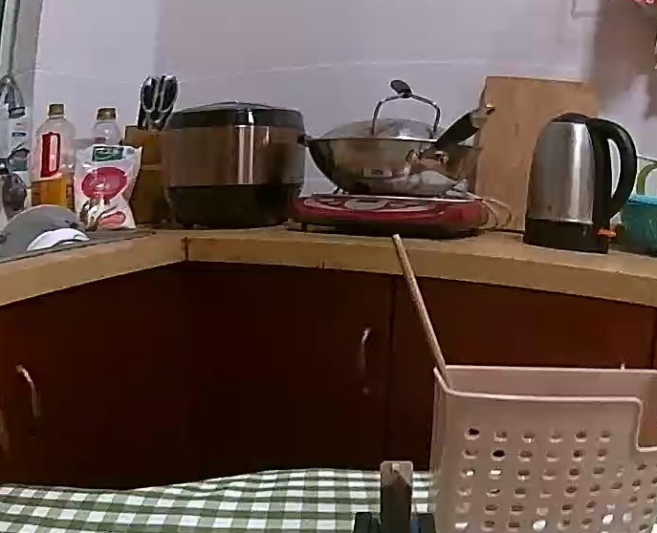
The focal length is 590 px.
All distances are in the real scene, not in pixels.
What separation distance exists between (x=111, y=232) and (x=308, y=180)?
17.79 inches

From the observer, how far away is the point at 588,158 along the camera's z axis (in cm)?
88.8

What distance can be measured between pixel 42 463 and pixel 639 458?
0.679 metres

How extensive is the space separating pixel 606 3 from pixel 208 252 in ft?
3.333

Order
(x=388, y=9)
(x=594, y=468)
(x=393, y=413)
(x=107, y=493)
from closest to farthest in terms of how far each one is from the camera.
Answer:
(x=594, y=468), (x=107, y=493), (x=393, y=413), (x=388, y=9)

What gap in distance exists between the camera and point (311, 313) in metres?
0.880

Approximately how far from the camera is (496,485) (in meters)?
0.361

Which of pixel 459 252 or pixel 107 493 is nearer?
pixel 107 493

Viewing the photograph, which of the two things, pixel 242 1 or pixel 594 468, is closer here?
pixel 594 468

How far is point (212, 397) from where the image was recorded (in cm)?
97.7

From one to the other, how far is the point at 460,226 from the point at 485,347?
0.852 feet

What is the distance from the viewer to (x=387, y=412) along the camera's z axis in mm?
849

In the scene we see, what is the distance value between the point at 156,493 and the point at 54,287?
1.056ft

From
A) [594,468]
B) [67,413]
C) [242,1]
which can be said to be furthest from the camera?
[242,1]

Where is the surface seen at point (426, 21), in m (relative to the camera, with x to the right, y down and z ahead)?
(0.214, -0.598, 1.322)

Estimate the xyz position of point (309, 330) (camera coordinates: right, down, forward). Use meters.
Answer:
(-0.029, 0.095, 0.884)

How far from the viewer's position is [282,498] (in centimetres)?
49.7

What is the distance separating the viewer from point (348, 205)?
96.8 cm

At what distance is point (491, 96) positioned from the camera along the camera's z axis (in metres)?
1.257

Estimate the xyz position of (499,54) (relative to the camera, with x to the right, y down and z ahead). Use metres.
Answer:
(0.373, -0.502, 1.262)

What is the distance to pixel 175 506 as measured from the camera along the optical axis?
1.542 ft

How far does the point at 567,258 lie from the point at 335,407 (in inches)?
16.29

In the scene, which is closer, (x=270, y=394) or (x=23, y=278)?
(x=23, y=278)
